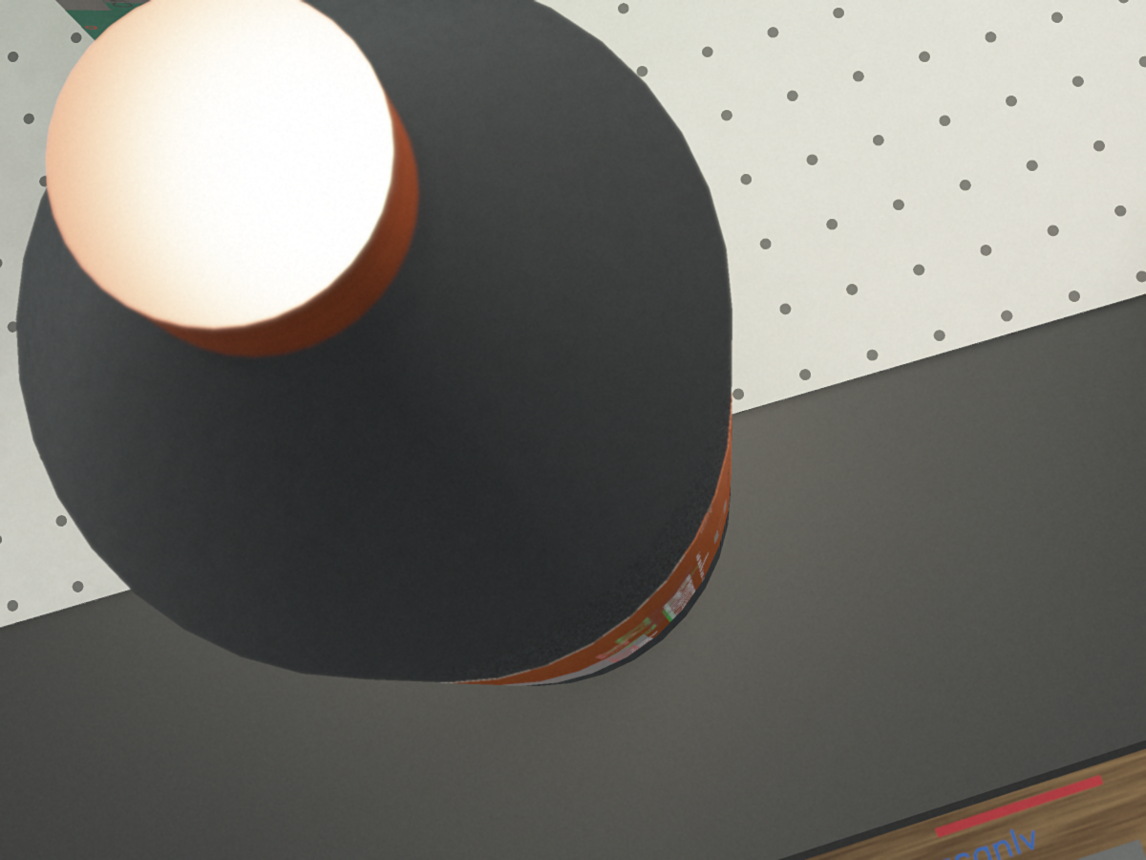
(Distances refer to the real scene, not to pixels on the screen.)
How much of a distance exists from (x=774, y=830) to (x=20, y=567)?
0.184m

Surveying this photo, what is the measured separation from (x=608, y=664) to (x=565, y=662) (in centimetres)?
9.1

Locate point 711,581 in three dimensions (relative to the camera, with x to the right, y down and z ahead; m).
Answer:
(0.032, 0.034, 0.487)

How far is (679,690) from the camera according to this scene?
485 millimetres

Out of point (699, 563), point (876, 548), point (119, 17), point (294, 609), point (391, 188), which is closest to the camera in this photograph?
point (391, 188)

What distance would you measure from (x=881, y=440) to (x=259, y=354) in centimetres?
30.9

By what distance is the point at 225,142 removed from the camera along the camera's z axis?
18.3cm

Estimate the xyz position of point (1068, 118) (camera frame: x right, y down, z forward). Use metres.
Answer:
(0.114, -0.071, 0.493)

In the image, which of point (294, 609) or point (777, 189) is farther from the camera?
point (777, 189)

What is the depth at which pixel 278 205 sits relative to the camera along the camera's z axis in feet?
0.597

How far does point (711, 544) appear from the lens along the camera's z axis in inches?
15.94

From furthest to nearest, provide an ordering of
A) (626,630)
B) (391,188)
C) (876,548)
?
(876,548), (626,630), (391,188)

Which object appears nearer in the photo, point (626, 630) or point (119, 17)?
point (626, 630)

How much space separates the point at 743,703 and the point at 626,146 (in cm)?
25.8

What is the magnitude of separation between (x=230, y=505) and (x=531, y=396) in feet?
0.112

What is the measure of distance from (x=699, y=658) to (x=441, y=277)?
288 millimetres

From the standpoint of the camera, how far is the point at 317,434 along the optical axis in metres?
0.214

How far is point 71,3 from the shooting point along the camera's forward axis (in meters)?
0.411

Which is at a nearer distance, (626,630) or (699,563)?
(626,630)

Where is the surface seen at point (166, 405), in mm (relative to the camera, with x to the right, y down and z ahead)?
(-41, -2, 218)

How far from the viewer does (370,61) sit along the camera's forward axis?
0.709ft

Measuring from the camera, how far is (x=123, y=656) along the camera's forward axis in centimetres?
49.5

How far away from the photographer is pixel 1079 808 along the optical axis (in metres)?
1.308
